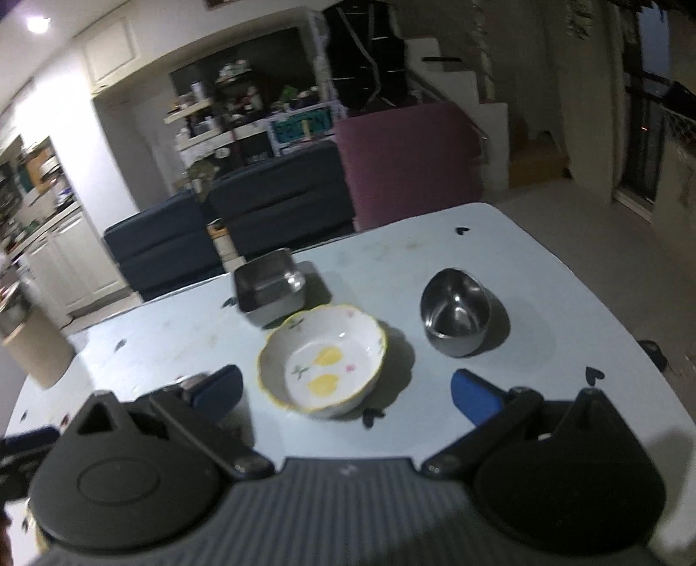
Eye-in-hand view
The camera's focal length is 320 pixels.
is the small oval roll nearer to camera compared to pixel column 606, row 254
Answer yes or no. I can't answer that: there isn't a small oval roll in the photo.
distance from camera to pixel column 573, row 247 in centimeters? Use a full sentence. Along the camera's viewing axis, pixel column 573, row 247 is 159.5 centimetres out.
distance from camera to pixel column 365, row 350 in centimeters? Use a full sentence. As far as I can tell, pixel column 365, row 350 is 38.9 centimetres from the camera.
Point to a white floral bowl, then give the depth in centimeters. column 323, row 361, 39.5 centimetres
